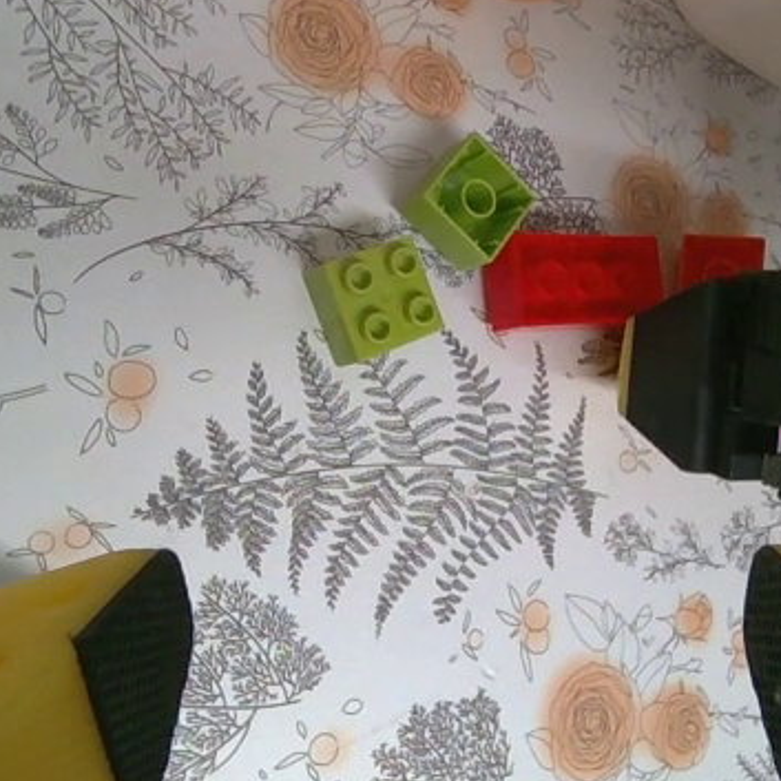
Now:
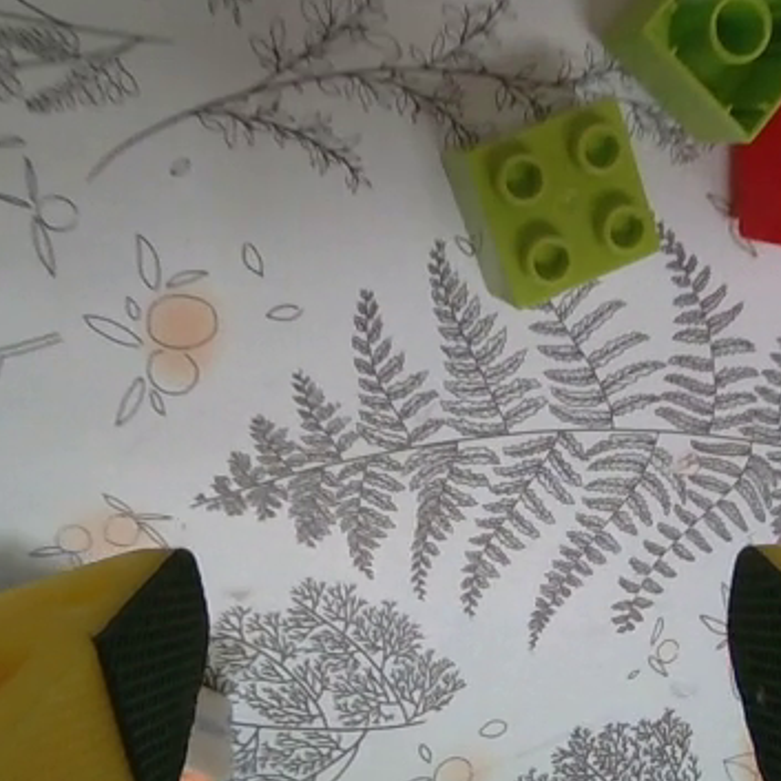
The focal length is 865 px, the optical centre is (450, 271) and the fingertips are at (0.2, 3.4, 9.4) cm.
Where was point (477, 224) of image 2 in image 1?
[329, 315]
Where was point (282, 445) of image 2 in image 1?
[197, 471]
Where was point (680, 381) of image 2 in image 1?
[464, 431]
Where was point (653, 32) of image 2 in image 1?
[430, 196]
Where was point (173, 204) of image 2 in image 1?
[130, 300]
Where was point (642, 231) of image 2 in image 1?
[433, 312]
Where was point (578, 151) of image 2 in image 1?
[392, 263]
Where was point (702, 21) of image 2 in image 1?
[457, 194]
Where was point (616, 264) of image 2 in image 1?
[419, 333]
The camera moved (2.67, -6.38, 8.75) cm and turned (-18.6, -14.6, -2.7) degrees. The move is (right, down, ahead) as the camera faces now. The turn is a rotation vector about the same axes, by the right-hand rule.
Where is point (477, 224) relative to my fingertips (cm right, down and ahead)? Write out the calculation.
In image 1: (329, 315)
Lens distortion: small
With the camera's turn undone = (329, 315) rotated by (18.6, 14.6, 2.7) degrees = (557, 26)
Disparity in y = 26 − 224 = -198 px
Pixels from centre = 26 − 271 = -245 px
Depth = (focal length × move down − pixels from centre × move ahead) ÷ disparity = (865 × (-6.38) − (-245) × 8.75) ÷ (-198) = (-5518.7 − (-2143.75)) ÷ (-198) = -3374.95 ÷ (-198) = 17.0 cm
Right of the camera = (x − centre x) × depth ÷ focal length = (477 − 450) × 17.0 ÷ 865 = 0.5 cm
Down from the camera = (y − centre y) × depth ÷ focal length = (224 − 271) × 17.0 ÷ 865 = -0.9 cm
Offset = (right, down, depth) − fingertips = (0.5, -0.9, 17.0) − (0.2, 3.4, 9.4) = (0.3, -4.3, 7.6) cm
Between the fingers? no
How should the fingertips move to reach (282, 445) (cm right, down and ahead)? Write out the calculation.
In image 1: (197, 471)
Lens distortion: small
With the camera's turn undone = (197, 471) rotated by (18.6, 14.6, 2.7) degrees = (426, 177)
Disparity in y = 177 − 445 = -268 px
Pixels from centre = 177 − 271 = -94 px
Depth = (focal length × move down − pixels from centre × move ahead) ÷ disparity = (865 × (-6.38) − (-94) × 8.75) ÷ (-268) = (-5518.7 − (-822.5)) ÷ (-268) = -4696.2 ÷ (-268) = 17.5 cm
Right of the camera = (x − centre x) × depth ÷ focal length = (282 − 450) × 17.5 ÷ 865 = -3.4 cm
Down from the camera = (y − centre y) × depth ÷ focal length = (445 − 271) × 17.5 ÷ 865 = 3.5 cm
Offset = (right, down, depth) − fingertips = (-3.4, 3.5, 17.5) − (0.2, 3.4, 9.4) = (-3.6, 0.1, 8.1) cm
Between the fingers? no
